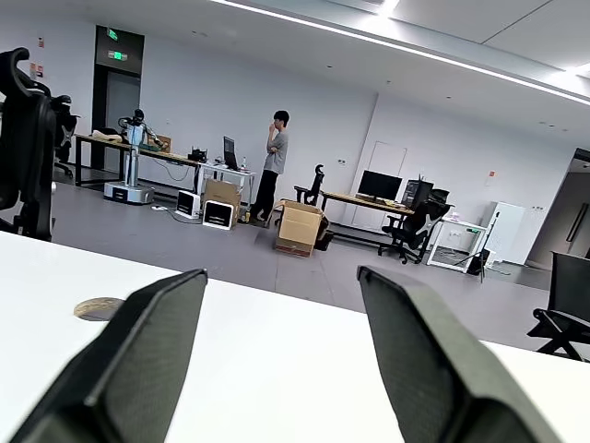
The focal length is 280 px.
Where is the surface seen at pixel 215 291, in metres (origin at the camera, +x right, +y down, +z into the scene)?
(-0.121, 0.077, 0.441)

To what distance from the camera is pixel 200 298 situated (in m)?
0.10

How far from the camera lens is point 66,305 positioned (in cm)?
34.4

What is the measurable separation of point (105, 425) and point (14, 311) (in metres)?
0.39

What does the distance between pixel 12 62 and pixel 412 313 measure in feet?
4.05

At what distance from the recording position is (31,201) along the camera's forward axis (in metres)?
0.85

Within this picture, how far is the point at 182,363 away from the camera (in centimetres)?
8.3

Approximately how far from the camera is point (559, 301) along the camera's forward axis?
1.16 m

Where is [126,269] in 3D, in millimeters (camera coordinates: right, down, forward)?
(-266, 44, 451)

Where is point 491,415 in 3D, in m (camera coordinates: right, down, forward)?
(0.033, 0.029, 0.046)

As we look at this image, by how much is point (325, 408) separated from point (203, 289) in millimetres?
242

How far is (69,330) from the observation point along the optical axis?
0.31 metres

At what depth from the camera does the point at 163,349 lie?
7.1cm

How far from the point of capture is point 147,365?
0.06 m

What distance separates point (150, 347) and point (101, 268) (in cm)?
46.2

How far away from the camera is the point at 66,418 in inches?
1.83

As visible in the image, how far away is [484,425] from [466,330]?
1.9cm

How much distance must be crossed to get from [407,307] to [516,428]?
28 mm
